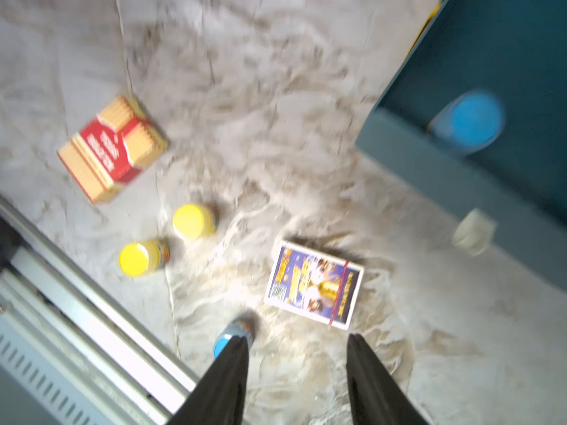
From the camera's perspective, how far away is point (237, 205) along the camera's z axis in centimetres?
26.7

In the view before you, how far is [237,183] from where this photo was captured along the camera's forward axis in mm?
268

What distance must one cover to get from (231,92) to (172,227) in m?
0.16

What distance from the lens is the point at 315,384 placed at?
253 mm

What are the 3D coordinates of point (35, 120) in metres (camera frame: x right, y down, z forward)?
(-0.289, -0.100, 0.297)

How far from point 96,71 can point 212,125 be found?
0.15 meters

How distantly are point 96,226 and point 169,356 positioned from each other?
0.16m

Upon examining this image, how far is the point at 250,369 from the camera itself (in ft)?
0.86

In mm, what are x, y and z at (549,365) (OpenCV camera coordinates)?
(270, 145, 226)

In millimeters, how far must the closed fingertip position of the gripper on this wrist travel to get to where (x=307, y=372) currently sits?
193

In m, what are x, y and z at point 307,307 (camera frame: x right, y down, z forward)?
(0.025, 0.088, 0.237)

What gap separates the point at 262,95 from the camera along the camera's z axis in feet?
0.88

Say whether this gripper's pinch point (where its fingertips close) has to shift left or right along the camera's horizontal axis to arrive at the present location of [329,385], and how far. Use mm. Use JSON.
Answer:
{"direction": "right", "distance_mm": 43}

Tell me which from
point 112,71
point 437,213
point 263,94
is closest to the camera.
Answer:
point 437,213

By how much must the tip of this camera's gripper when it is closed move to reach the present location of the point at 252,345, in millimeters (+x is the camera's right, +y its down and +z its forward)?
(-39, 83, 164)

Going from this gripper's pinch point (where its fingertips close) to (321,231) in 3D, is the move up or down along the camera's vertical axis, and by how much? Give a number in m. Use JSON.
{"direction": "up", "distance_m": 0.031}

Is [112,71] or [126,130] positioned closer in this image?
[126,130]

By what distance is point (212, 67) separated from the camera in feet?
0.90

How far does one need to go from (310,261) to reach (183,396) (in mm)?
198

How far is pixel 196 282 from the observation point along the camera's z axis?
270 mm

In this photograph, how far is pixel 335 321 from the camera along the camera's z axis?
23.4cm

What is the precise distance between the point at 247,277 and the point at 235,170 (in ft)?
0.36

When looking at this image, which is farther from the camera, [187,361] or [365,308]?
[187,361]

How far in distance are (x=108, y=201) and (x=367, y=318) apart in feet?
1.01

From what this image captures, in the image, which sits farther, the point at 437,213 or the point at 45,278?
the point at 45,278

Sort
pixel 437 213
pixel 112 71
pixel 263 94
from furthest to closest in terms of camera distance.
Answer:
pixel 112 71, pixel 263 94, pixel 437 213

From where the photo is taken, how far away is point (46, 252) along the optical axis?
290 millimetres
